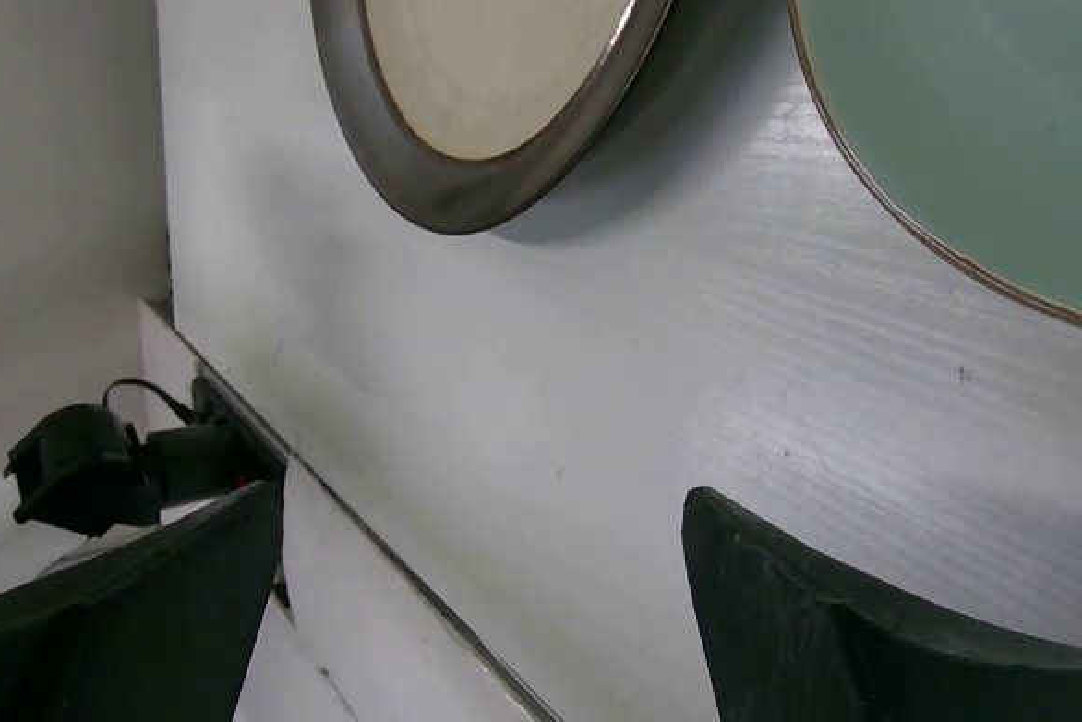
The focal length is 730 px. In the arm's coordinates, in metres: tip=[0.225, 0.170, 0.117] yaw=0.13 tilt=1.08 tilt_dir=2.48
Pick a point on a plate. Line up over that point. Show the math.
Plate: pixel (944, 74)
Going straight down, the gripper lands at: (771, 431)
Offset right in the picture ≈ 0.043 m
Offset up in the picture ≈ 0.088 m
Picture right, in the arm's axes = (cos(yaw), sin(yaw)) = (cos(0.13), sin(0.13)) = (0.992, 0.130)
Picture up, in the arm's axes = (-sin(yaw), cos(yaw)) = (-0.130, 0.992)
Move = offset right × picture right + offset up × picture up = 0.043 × (0.992, 0.130) + 0.088 × (-0.130, 0.992) = (0.031, 0.093) m
New position = tip + move = (0.225, 0.170) + (0.031, 0.093) = (0.256, 0.263) m
Length of the move = √(0.031² + 0.093²) = 0.098 m
Lined up to begin with (within 0.02 m)? 0.098 ≥ 0.02, so no
